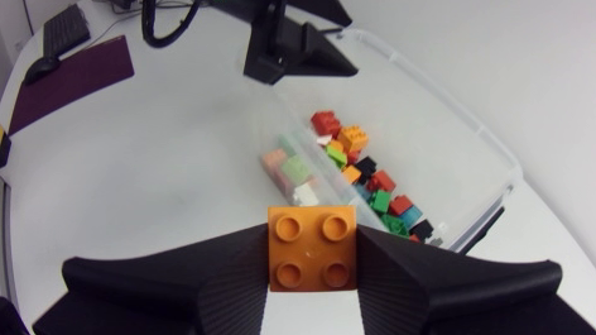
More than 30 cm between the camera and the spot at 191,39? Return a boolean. true
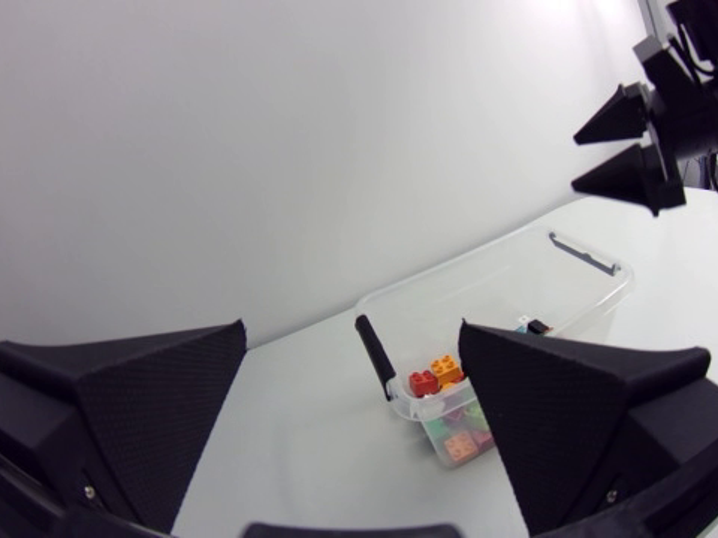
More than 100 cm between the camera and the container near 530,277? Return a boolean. false
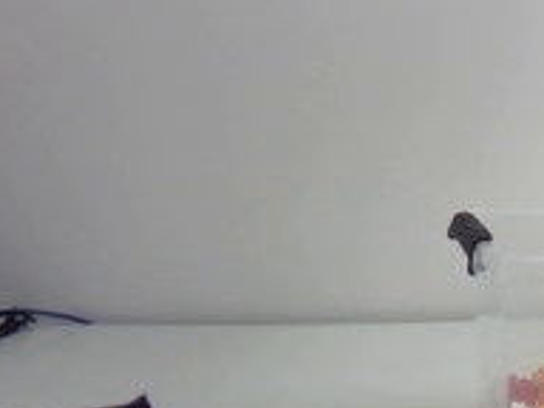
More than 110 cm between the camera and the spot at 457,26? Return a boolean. false
